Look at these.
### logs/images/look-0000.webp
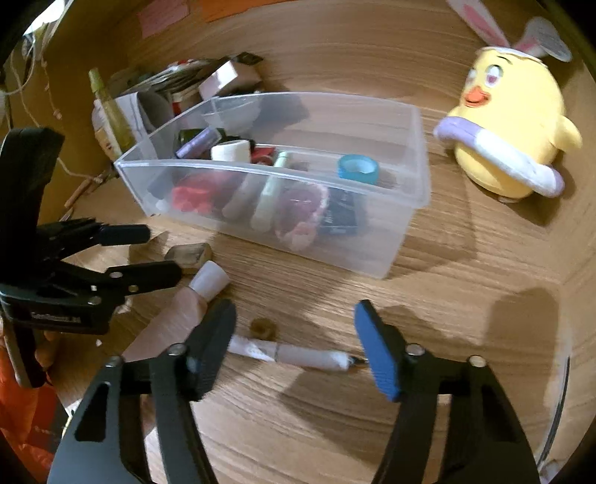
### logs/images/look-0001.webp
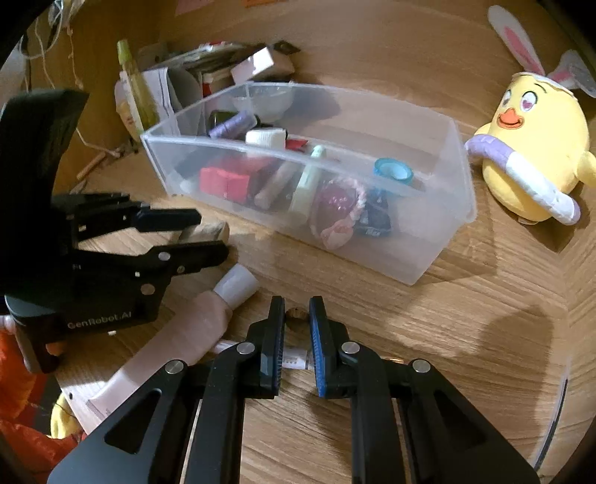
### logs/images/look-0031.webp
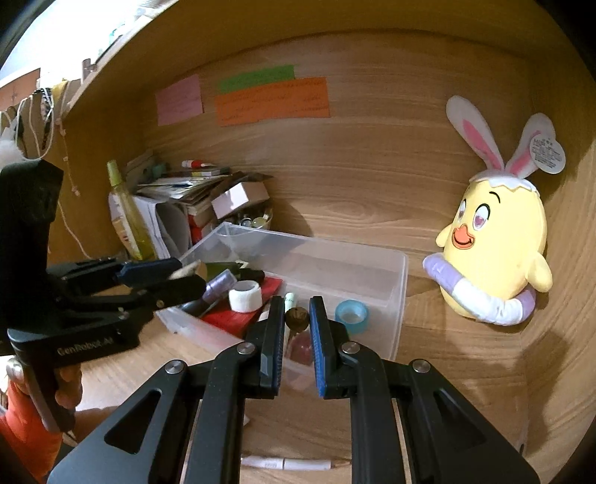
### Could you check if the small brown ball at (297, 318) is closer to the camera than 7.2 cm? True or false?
False.

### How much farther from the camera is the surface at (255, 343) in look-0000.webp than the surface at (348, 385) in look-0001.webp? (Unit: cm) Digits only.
5.6

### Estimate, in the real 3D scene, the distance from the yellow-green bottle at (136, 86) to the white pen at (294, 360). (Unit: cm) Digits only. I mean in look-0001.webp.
42.5

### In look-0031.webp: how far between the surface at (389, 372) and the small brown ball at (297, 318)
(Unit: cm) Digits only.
6.2

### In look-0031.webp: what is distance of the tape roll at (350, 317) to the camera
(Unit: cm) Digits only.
24.4

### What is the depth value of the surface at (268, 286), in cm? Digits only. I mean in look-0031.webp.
31.2

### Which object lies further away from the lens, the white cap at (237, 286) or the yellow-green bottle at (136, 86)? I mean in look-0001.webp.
yellow-green bottle

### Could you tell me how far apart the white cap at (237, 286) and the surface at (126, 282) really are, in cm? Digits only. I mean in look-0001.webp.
6.3

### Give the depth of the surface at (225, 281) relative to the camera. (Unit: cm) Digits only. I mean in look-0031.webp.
25.5

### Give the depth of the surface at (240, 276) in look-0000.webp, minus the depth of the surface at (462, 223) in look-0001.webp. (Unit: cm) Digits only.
7.8

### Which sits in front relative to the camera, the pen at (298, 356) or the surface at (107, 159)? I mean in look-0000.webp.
pen at (298, 356)

